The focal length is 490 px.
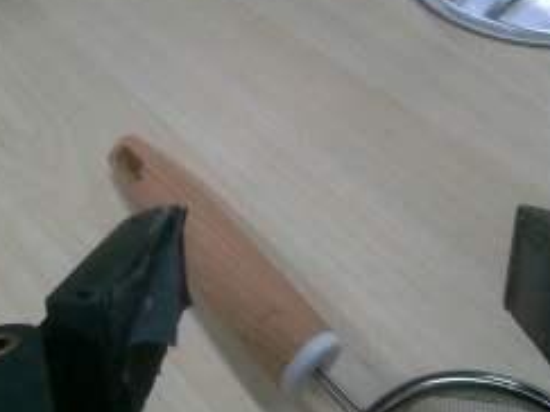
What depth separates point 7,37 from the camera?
0.882 feet

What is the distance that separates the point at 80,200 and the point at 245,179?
66 mm

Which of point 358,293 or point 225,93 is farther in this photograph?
point 225,93

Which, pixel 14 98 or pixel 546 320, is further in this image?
pixel 14 98

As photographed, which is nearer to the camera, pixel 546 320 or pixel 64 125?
pixel 546 320

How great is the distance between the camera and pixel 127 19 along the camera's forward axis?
0.267 m

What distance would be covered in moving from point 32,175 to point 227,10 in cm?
13.1

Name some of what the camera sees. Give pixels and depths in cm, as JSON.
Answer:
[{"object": "handle", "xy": [220, 259], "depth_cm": 15.2}]

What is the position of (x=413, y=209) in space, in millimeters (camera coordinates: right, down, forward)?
(52, 1, 181)

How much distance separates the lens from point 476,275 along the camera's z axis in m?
0.163

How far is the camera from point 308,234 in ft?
0.590

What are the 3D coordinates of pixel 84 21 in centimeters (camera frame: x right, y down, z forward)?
(-10.2, -10.0, 27.0)

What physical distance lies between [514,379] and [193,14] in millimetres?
227

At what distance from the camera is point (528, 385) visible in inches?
5.25

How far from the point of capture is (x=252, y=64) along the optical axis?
0.237 m

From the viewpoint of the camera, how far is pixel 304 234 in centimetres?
18.0

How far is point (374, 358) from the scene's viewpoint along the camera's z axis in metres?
0.152
